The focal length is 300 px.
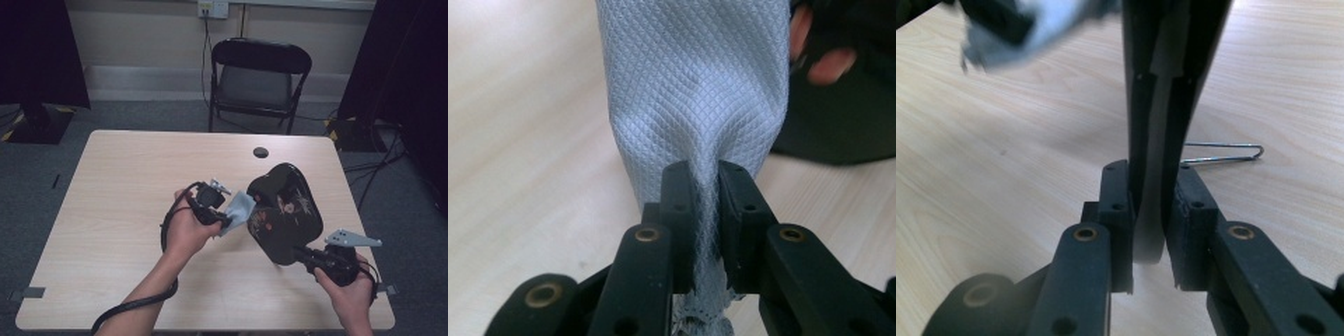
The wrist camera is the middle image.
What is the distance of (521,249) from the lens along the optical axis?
17.2 centimetres

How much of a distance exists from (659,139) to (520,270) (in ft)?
0.409

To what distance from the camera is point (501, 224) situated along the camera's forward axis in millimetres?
175

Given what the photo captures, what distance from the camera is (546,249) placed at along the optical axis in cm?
17.4

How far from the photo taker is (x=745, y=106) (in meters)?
0.099

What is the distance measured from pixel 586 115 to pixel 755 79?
0.136m

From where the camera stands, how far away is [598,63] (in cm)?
22.1

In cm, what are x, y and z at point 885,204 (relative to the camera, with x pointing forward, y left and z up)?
(21.3, -15.1, -2.6)

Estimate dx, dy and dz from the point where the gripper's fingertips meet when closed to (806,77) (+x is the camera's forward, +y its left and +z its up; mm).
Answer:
(41, -59, 54)

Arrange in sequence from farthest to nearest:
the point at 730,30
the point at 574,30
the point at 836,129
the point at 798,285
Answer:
1. the point at 574,30
2. the point at 836,129
3. the point at 730,30
4. the point at 798,285

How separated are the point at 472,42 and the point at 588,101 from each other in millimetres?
93

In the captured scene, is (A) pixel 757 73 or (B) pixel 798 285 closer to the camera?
(B) pixel 798 285

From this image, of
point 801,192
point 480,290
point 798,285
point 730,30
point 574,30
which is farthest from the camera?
point 574,30

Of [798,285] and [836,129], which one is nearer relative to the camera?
[798,285]

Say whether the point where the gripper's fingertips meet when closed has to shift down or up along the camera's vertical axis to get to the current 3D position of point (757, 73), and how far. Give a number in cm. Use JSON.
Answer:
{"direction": "up", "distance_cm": 3.8}

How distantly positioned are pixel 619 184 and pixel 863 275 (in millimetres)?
167

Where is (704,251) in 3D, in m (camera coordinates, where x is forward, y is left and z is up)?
(0.090, -0.010, -0.025)

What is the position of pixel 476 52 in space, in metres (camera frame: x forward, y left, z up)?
(0.210, 0.136, 0.080)

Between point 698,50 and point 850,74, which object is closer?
point 698,50

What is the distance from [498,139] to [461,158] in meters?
0.024

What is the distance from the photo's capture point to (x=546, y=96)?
0.678ft

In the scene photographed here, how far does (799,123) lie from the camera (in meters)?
0.186

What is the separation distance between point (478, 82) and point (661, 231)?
19.9 cm

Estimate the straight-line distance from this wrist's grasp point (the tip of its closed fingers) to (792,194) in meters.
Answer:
0.118

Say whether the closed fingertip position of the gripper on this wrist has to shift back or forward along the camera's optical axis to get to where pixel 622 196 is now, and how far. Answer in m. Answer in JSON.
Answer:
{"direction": "forward", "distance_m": 0.077}

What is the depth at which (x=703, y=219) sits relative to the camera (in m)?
0.093

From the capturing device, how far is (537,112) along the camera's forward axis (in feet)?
0.661
